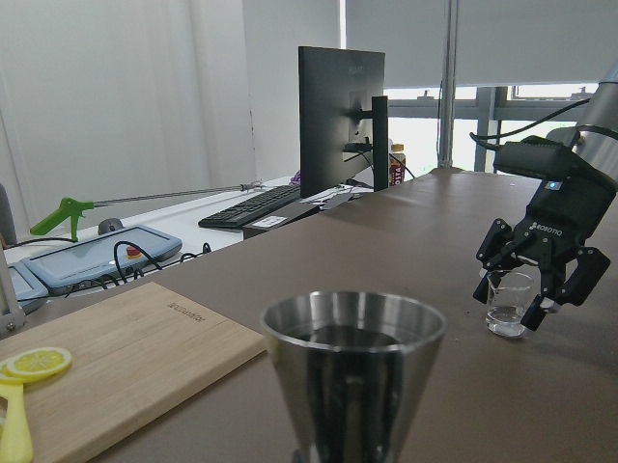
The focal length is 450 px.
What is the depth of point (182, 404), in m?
0.42
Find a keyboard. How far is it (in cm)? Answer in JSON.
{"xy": [247, 211], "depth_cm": 130.3}
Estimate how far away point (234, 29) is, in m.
2.29
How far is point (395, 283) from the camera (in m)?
0.65
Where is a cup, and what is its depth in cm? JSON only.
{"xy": [352, 354], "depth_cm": 9.9}
